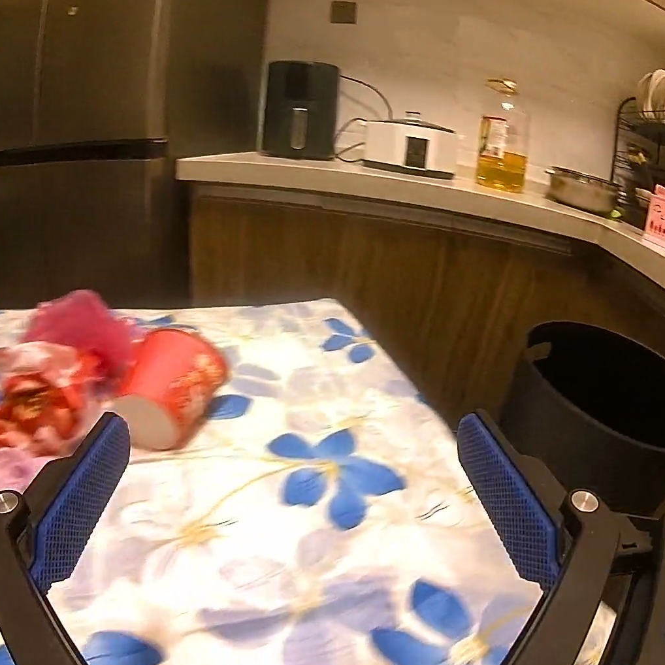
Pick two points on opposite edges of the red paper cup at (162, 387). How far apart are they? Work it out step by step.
Actual span ≈ 6.0 cm
Opposite edges: (131, 367), (202, 414)
Span in the image = sqrt((202 - 131)^2 + (414 - 367)^2) = 85 px
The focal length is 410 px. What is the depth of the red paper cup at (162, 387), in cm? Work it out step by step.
Depth = focal length * actual span / span in the image = 410 * 6.0 / 85 = 28.9 cm
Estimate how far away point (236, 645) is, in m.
0.146
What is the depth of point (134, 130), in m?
0.737
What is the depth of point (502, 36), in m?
0.999
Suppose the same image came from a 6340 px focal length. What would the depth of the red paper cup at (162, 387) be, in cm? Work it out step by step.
Depth = focal length * actual span / span in the image = 6340 * 6.0 / 85 = 447.5 cm
